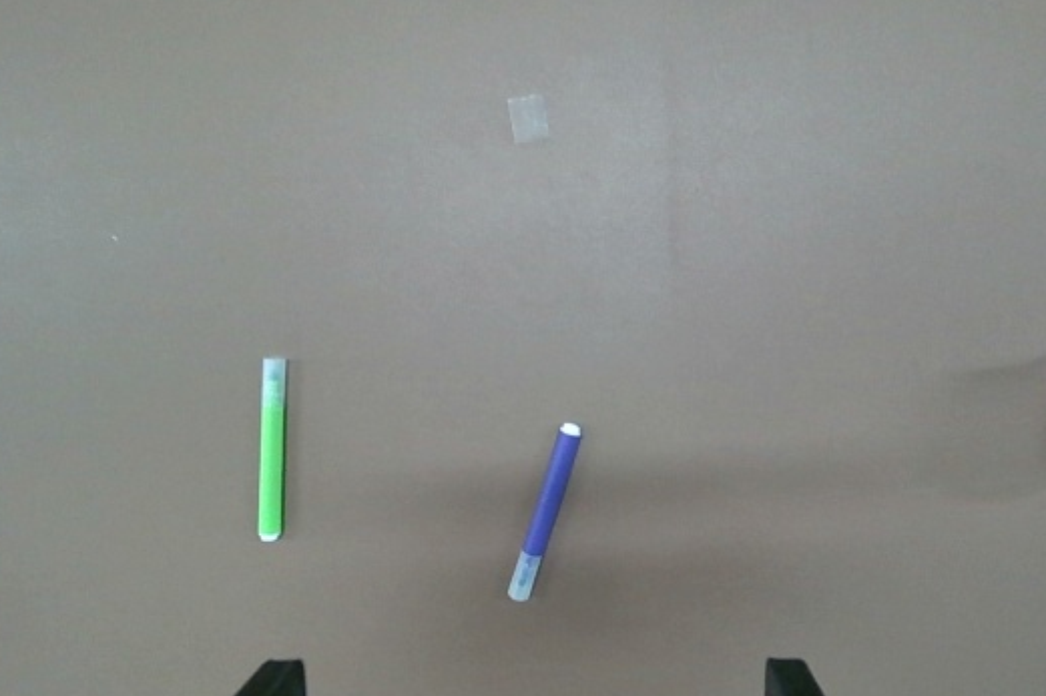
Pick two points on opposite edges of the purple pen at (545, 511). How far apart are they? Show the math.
Physical size ≈ 13.4 cm
Edge pixels: (518, 600), (573, 424)
Apparent size = √((573 − 518)² + (600 − 424)²) = 184 px
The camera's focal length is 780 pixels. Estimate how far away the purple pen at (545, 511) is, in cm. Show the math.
Distance from the camera = focal length × physical size ÷ apparent size = 780 × 13.4 ÷ 184 = 56.8 cm
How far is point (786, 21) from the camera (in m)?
0.51
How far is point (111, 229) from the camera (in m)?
0.55
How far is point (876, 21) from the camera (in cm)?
50.5
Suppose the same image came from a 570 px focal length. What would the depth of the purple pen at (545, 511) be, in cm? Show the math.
Distance from the camera = focal length × physical size ÷ apparent size = 570 × 13.4 ÷ 184 = 41.5 cm
